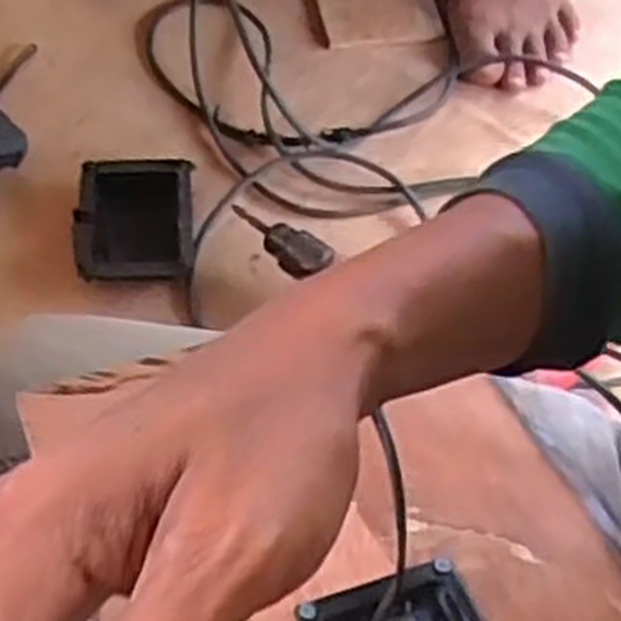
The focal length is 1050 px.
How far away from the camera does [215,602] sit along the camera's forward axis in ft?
0.732

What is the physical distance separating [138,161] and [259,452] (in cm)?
56.7

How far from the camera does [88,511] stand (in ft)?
0.746

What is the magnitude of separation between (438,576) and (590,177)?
0.691 feet

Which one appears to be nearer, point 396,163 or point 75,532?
point 75,532

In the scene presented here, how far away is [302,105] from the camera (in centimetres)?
84.5

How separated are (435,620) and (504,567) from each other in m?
0.044

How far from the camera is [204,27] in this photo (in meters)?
0.892

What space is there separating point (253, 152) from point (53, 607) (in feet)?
2.010

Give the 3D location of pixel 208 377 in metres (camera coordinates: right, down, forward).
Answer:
(-0.026, 0.016, 0.261)

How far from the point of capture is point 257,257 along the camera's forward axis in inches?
30.37

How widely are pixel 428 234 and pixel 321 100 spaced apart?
553 millimetres

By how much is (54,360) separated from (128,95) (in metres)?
0.334

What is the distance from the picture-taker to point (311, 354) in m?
0.271

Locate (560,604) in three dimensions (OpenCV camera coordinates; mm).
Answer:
(109, 129, 496)

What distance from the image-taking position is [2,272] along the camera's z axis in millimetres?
731

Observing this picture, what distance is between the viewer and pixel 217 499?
0.756ft

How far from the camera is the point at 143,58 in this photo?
2.771ft

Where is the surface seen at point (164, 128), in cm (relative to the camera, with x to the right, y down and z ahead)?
(-11.6, -14.5, 81.5)
